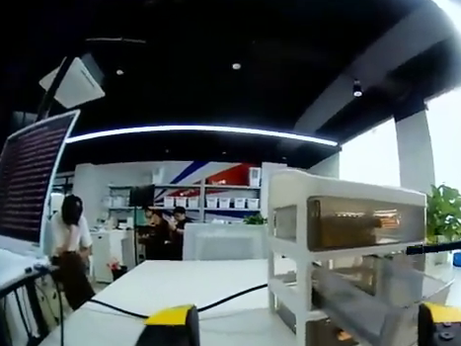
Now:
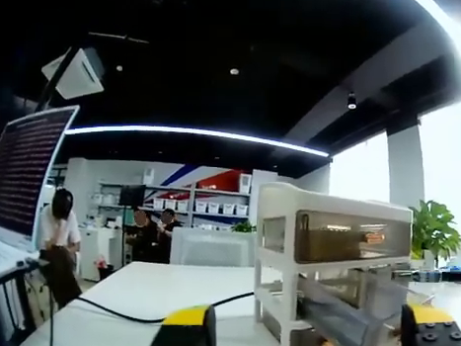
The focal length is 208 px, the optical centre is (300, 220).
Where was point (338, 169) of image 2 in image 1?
[347, 158]
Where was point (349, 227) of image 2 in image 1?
[363, 213]
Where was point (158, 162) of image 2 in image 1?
[166, 161]
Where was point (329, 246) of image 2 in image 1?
[342, 233]
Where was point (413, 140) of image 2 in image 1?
[421, 126]
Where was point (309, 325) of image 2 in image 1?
[325, 315]
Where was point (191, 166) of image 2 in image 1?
[199, 163]
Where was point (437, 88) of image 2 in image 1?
[443, 72]
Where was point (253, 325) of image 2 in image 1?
[267, 317]
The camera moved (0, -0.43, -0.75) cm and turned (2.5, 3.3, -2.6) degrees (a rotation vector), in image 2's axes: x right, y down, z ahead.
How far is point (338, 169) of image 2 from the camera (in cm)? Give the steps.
Same point in image 1: (347, 158)
Lens distortion: small
Corrected for the turn = (347, 158) rotated by (-2.5, -3.3, 2.6) degrees = (337, 170)
Shift in x = 337 − 338 = -1 px, too small to triangulate
Depth by eye ≈ 420.8 cm
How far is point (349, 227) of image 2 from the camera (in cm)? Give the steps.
Same point in image 1: (363, 213)
Lens distortion: small
Corrected for the turn = (363, 213) rotated by (-2.5, -3.3, 2.6) degrees = (350, 225)
Shift in y = 225 − 227 = -2 px, too small to triangulate
Depth by eye ≈ 25.9 cm
